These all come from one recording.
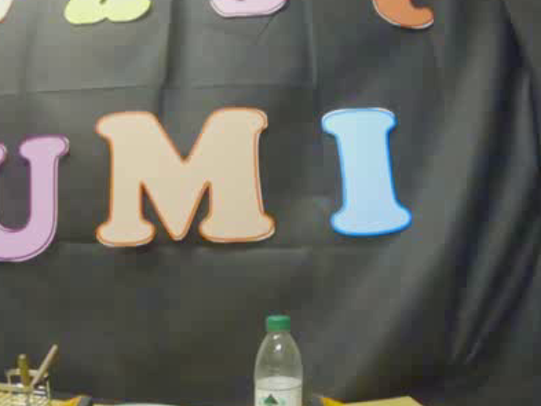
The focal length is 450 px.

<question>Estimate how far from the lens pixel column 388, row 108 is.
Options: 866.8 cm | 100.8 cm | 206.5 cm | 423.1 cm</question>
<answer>100.8 cm</answer>
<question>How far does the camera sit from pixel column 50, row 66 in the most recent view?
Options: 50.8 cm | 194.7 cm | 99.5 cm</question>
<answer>99.5 cm</answer>
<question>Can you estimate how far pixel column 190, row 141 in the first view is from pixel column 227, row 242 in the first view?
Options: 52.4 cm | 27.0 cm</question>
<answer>27.0 cm</answer>
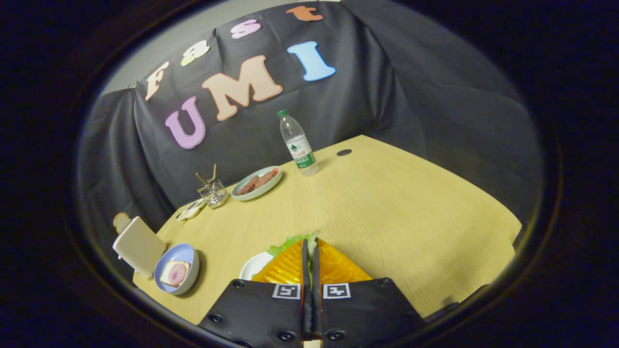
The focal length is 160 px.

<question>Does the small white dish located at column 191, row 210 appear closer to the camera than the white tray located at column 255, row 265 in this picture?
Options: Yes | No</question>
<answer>No</answer>
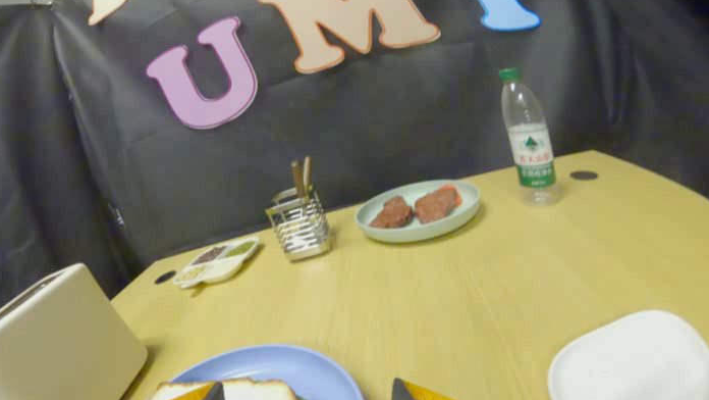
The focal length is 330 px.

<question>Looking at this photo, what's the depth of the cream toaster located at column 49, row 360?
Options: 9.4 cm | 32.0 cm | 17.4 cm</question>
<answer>17.4 cm</answer>
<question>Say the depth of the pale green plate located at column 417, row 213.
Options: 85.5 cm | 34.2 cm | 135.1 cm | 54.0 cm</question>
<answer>54.0 cm</answer>
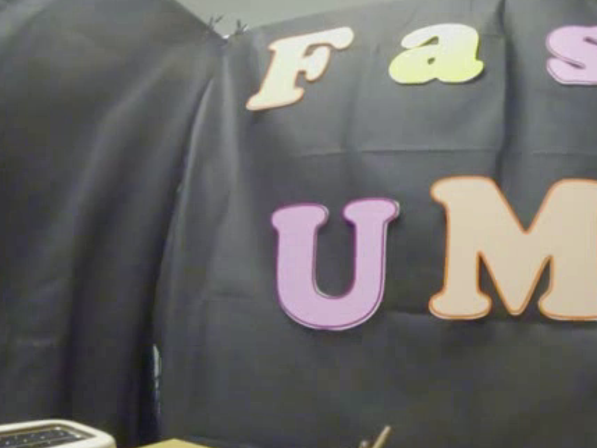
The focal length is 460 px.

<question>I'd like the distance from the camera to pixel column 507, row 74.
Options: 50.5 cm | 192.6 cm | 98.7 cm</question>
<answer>98.7 cm</answer>
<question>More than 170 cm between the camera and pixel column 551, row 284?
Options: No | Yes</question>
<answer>No</answer>
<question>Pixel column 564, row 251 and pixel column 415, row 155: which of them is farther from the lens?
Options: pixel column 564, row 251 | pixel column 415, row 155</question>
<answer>pixel column 415, row 155</answer>
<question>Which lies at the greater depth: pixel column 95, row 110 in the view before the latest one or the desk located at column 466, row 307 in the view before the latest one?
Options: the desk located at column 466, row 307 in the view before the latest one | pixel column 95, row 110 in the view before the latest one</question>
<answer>pixel column 95, row 110 in the view before the latest one</answer>
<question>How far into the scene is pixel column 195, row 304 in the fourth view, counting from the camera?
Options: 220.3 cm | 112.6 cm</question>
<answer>112.6 cm</answer>
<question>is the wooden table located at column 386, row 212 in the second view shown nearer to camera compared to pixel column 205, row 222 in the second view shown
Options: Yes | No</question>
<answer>Yes</answer>
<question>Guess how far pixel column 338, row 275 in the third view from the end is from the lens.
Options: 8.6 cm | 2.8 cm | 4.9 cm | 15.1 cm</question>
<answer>8.6 cm</answer>
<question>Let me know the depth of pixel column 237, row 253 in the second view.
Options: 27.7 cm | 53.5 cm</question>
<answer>27.7 cm</answer>
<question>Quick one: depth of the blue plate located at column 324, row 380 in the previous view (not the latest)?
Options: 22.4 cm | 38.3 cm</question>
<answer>22.4 cm</answer>
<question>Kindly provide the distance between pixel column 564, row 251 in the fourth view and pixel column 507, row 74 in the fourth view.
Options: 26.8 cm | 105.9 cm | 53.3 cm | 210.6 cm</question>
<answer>53.3 cm</answer>
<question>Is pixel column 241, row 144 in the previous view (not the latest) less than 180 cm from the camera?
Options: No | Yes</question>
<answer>Yes</answer>
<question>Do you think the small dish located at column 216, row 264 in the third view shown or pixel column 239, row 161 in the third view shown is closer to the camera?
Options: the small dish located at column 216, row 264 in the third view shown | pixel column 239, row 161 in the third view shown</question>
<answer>the small dish located at column 216, row 264 in the third view shown</answer>
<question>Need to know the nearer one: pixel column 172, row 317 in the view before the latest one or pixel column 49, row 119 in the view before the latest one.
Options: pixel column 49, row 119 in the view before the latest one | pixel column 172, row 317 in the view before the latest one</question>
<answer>pixel column 172, row 317 in the view before the latest one</answer>
